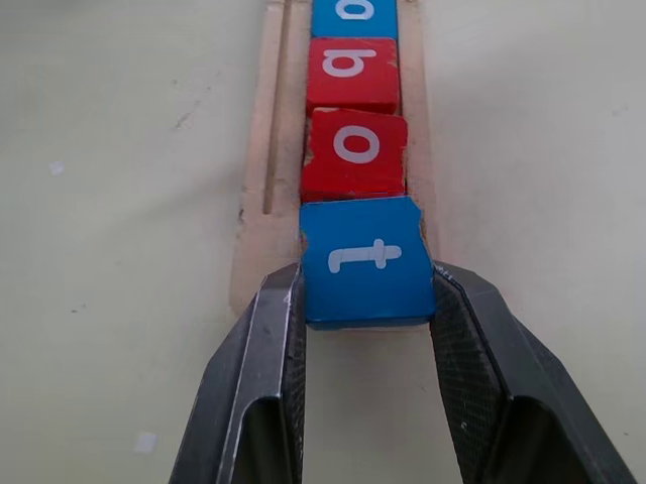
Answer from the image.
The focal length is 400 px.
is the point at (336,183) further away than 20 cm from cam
No
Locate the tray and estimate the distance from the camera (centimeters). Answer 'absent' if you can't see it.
(254,217), 11.8 cm
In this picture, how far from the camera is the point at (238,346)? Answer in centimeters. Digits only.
6.7
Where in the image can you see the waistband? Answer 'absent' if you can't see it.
absent
